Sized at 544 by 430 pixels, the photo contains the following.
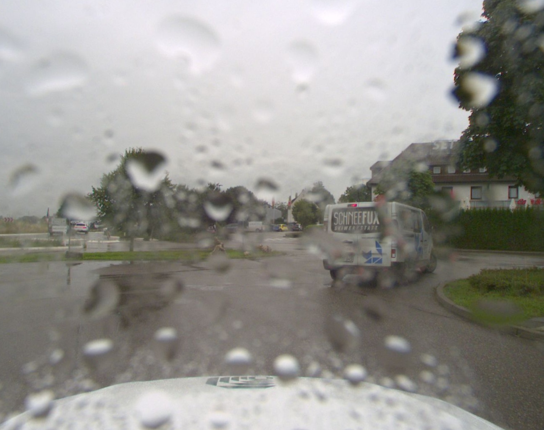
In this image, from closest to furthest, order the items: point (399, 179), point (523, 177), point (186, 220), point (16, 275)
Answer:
point (523, 177) < point (16, 275) < point (399, 179) < point (186, 220)

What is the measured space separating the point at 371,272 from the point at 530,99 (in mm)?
4459

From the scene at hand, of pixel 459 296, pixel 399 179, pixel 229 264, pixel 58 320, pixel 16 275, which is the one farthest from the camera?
pixel 399 179

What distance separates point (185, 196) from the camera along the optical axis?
51.1m

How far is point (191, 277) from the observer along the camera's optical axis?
10958 millimetres

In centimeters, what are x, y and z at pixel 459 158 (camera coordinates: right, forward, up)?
(446, 1042, 133)

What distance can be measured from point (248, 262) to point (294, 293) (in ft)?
23.2

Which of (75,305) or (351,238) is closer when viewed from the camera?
(75,305)

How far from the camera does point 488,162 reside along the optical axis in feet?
31.0

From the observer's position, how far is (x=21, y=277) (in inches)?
410

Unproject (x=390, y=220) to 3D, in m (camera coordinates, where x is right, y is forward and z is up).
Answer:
(2.54, 9.31, -0.14)

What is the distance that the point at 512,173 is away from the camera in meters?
9.14

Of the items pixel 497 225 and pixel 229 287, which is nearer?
pixel 229 287

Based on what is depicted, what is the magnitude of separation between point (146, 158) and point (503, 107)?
16.7 metres

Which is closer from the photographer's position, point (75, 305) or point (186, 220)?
point (75, 305)

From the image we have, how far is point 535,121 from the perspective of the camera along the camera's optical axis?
8384 millimetres

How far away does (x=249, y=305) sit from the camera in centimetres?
744

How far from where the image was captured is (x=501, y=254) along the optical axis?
25.0 m

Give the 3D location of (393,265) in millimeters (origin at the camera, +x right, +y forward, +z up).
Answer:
(2639, 9375, -1117)

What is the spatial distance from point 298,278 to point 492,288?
4.35m

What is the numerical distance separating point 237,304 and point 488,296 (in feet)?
15.3

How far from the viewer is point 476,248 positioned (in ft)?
101

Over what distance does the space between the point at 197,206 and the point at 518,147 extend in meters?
38.8
